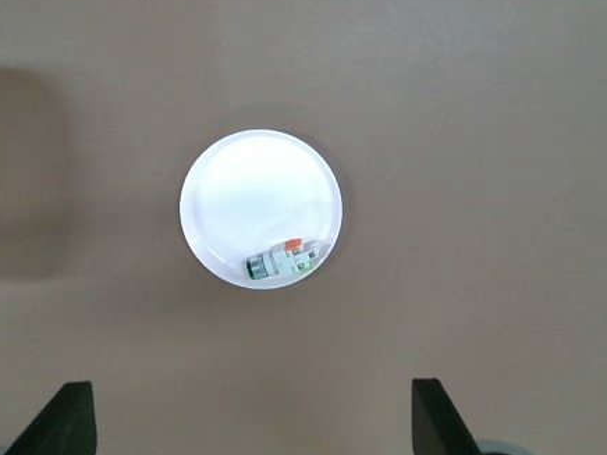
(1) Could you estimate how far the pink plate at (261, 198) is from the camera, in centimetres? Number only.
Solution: 61.7
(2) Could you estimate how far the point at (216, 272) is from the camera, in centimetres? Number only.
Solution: 62.4
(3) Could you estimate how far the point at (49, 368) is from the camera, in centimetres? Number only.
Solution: 67.4
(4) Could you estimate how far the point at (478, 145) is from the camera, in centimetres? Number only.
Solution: 60.9
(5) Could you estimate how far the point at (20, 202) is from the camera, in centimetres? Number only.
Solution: 62.7
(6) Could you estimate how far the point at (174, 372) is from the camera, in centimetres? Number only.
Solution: 67.4
